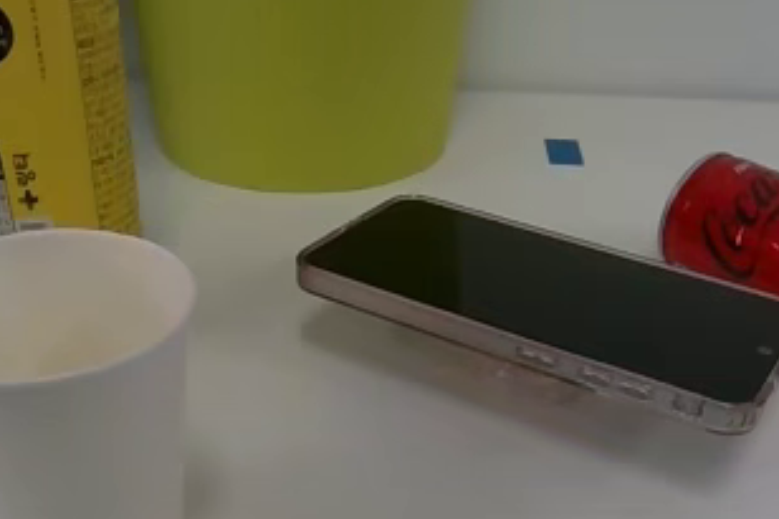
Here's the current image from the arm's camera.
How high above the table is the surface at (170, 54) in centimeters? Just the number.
6.1
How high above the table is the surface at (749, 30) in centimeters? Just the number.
4.3
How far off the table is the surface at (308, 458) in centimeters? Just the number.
0.0
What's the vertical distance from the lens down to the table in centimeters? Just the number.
19.8
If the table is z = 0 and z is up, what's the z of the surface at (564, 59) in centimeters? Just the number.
2.0
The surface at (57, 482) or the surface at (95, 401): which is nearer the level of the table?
surface at (57, 482)
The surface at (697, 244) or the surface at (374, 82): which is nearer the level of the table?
surface at (697, 244)
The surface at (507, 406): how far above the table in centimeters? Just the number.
0.0
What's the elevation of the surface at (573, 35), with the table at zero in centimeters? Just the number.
3.5
